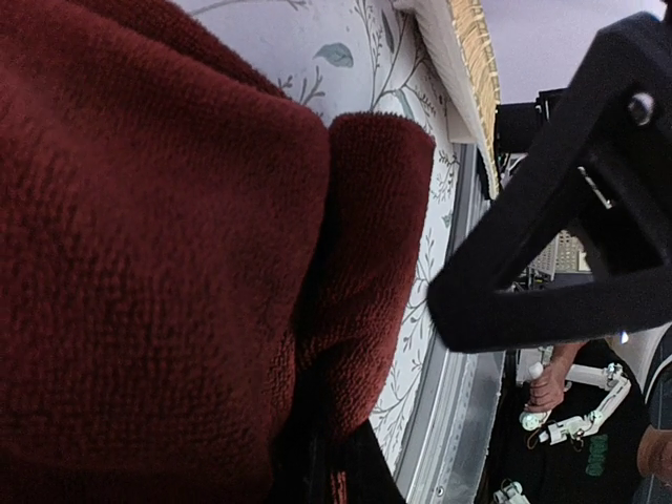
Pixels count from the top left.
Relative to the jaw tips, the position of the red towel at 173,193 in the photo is higher.
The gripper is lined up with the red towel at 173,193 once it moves 3 cm to the left and 7 cm up.
